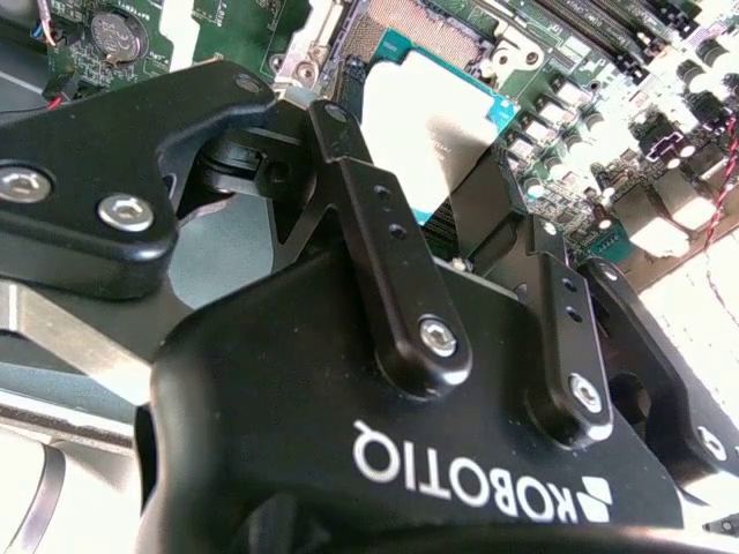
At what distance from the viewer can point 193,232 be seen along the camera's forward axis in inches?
8.15

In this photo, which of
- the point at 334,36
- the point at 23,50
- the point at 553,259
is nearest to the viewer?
the point at 553,259

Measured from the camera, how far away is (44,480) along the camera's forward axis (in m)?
0.282

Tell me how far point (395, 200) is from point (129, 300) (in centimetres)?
4.6

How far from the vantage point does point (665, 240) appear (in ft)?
0.729

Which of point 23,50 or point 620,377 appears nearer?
point 620,377

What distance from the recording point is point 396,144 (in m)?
0.130

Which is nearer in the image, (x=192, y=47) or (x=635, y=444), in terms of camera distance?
(x=635, y=444)

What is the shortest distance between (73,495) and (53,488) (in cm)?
1.3

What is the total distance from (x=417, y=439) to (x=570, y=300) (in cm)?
4.7

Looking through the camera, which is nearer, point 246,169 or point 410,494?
point 410,494

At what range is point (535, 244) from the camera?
0.338 ft

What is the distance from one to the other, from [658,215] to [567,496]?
0.200 metres

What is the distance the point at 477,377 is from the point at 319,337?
2.5 centimetres

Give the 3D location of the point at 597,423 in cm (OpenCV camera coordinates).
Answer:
(3.3, 2.1, 6.5)

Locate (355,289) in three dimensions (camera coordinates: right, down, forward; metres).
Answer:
(-0.002, 0.002, 0.071)

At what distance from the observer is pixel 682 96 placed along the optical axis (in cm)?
20.0

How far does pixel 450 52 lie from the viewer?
7.49 inches

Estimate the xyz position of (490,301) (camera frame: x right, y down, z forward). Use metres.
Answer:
(0.022, 0.005, 0.084)

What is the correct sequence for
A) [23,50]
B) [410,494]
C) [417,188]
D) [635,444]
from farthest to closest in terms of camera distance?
1. [23,50]
2. [417,188]
3. [635,444]
4. [410,494]

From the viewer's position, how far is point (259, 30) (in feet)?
0.632

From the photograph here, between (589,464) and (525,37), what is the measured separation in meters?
0.176

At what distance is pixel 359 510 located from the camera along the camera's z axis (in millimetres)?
48
